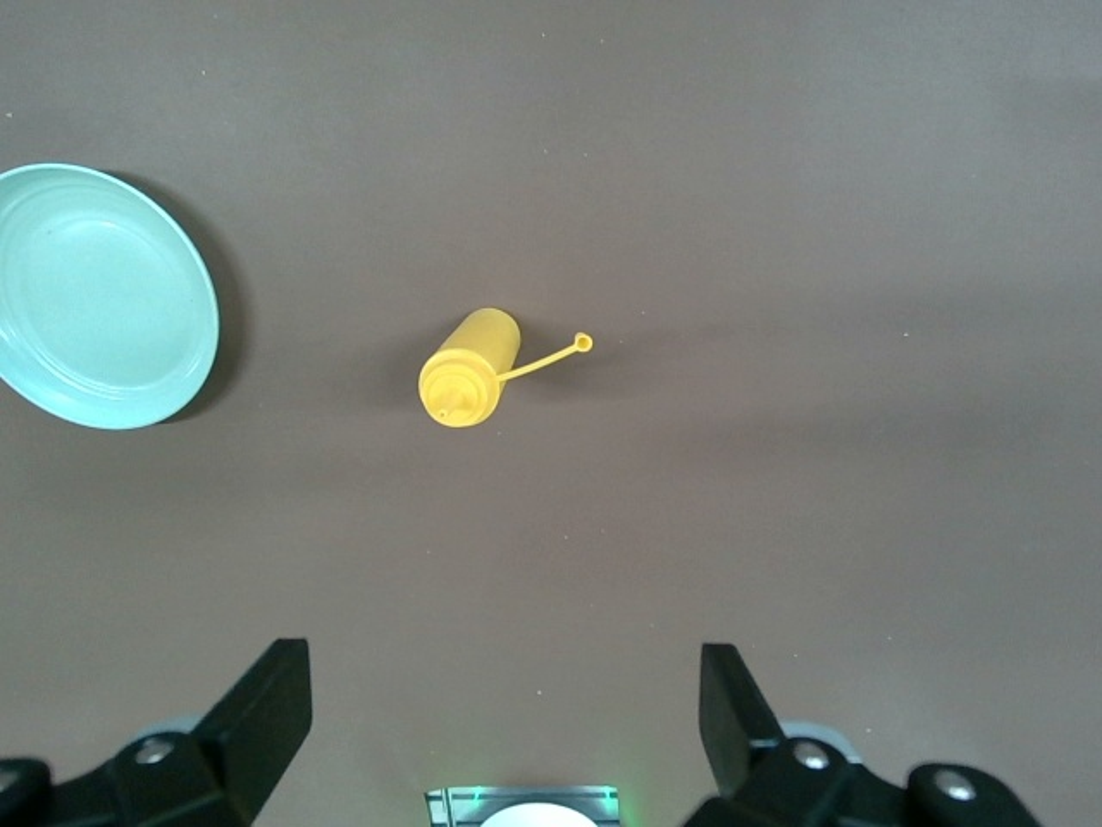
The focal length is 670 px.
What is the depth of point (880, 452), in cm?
53.7
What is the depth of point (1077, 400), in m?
0.517
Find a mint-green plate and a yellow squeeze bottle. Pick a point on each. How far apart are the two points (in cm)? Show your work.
Mint-green plate: at (109, 305), depth ≈ 51.6 cm
Yellow squeeze bottle: at (465, 378), depth ≈ 37.8 cm
Gap in the image plane ≈ 30.5 cm
Depth gap = 51.6 - 37.8 = 13.8 cm
Straight-line distance = sqrt(gap in the image plane^2 + depth gap^2) = sqrt(30.5^2 + 13.8^2) = 33.5 cm
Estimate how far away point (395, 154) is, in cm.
47.5
